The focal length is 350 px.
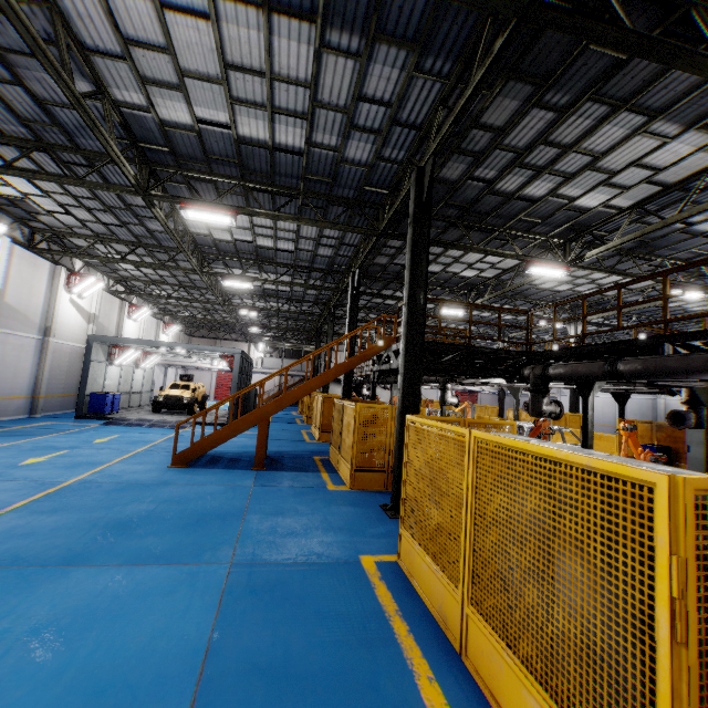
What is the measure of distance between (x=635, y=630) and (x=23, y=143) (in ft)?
52.5

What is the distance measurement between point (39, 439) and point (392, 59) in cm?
1591

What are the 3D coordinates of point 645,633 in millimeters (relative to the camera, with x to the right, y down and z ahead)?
(1657, 1587, 2012)

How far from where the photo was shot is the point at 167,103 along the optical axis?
28.4ft

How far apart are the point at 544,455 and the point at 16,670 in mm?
4734

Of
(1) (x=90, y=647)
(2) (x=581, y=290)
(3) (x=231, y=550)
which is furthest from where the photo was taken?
(2) (x=581, y=290)

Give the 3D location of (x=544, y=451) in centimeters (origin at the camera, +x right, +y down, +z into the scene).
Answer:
(146, 75, 271)

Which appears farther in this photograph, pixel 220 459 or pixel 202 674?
pixel 220 459

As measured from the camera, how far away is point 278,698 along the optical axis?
2.92m

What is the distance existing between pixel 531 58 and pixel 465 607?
916 centimetres

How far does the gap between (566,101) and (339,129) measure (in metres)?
5.21

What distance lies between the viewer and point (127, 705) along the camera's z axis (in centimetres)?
276

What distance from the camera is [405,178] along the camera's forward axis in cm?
1091

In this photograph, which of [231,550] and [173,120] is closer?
[231,550]

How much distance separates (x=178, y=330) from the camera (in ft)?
136

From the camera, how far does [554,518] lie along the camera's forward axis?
272 cm

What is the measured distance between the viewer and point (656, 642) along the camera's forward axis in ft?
6.07

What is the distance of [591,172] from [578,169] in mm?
407

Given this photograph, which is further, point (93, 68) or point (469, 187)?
point (469, 187)

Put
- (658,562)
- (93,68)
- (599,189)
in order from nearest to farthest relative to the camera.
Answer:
(658,562) → (93,68) → (599,189)

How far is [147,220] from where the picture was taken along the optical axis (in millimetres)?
15281

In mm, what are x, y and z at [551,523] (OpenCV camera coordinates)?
(1460, 1255, 2617)

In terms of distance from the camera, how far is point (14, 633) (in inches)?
134
